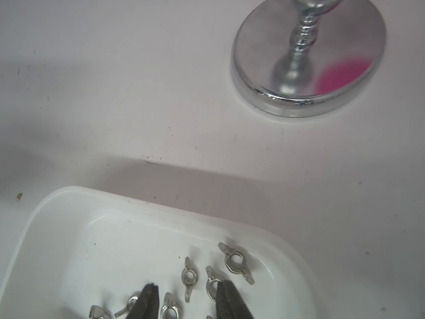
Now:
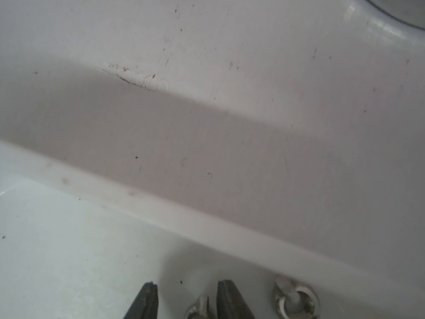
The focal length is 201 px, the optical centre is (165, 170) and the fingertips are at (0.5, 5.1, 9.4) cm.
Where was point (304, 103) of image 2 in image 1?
[233, 160]
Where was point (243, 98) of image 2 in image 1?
[203, 162]
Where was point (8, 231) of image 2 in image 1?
[96, 241]
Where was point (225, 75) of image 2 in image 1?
[194, 153]
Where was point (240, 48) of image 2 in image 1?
[200, 140]
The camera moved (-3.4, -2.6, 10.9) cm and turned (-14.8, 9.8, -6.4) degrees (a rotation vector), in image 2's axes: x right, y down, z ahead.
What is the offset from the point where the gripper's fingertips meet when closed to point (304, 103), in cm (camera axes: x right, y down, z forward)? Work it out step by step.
Same point in image 1: (233, 160)
Lens distortion: small
With the camera's turn undone = (233, 160) rotated by (14.8, -9.8, 6.4) degrees = (202, 114)
Parallax in x = 202 − 304 = -102 px
Pixels from centre = 202 − 165 = 37 px
Depth = (focal length × move right − pixels from centre × move ahead) / parallax = (201 × (-3.4) − 37 × 10.9) / (-102) = (-683.4 − 403.3) / (-102) = -1086.7 / (-102) = 10.7 cm
Right of the camera ≈ 7.4 cm
Down from the camera ≈ -3.4 cm
Offset = (right, down, depth) − fingertips = (7.4, -3.4, 10.7) − (0.5, 5.1, 9.4) = (6.9, -8.5, 1.3) cm
Between the fingers? no
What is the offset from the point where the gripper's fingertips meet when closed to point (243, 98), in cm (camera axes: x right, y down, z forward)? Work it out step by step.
Same point in image 1: (203, 162)
Lens distortion: small
With the camera's turn undone = (203, 162) rotated by (14.8, -9.8, 6.4) degrees = (173, 111)
Parallax in x = 173 − 243 = -70 px
Pixels from centre = 173 − 165 = 8 px
Depth = (focal length × move right − pixels from centre × move ahead) / parallax = (201 × (-3.4) − 8 × 10.9) / (-70) = (-683.4 − 87.2) / (-70) = -770.6 / (-70) = 11.0 cm
Right of the camera ≈ 4.2 cm
Down from the camera ≈ -3.7 cm
Offset = (right, down, depth) − fingertips = (4.2, -3.7, 11.0) − (0.5, 5.1, 9.4) = (3.7, -8.8, 1.6) cm
Between the fingers? no
